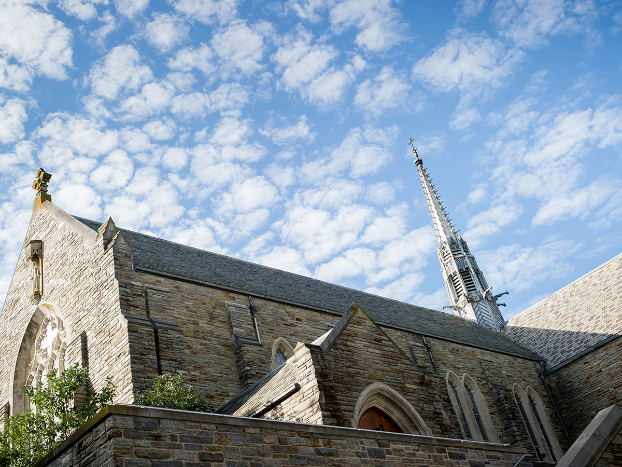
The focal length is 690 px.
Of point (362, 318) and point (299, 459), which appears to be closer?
point (299, 459)

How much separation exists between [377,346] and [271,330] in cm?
635

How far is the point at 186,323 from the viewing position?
18.1 metres

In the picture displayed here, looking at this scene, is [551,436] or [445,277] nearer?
[551,436]

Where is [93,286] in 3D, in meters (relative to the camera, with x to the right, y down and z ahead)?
(-5.87, 1.43, 18.33)

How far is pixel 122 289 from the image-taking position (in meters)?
17.1

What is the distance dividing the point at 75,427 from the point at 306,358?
511 centimetres

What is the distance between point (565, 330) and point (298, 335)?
16.6m

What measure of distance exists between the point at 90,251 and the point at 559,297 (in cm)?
2528

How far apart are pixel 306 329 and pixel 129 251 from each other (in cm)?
629

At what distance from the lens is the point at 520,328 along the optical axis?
36078 millimetres

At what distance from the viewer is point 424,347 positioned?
25327 millimetres

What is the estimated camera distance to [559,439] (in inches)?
1117

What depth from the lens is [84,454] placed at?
8440 mm

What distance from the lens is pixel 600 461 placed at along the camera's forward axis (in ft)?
42.5

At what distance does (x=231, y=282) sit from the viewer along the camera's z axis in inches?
846

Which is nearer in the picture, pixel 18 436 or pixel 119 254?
pixel 18 436

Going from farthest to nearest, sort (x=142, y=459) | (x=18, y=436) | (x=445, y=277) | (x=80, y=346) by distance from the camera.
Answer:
(x=445, y=277) > (x=80, y=346) > (x=18, y=436) > (x=142, y=459)

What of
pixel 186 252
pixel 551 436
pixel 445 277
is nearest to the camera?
pixel 186 252

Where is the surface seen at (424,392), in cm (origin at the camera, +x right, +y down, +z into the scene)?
(243, 341, 1487)

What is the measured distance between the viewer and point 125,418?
327 inches

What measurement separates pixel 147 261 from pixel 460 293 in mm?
29518

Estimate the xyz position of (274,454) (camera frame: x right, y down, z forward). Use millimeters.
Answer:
(-511, 3080, 9558)
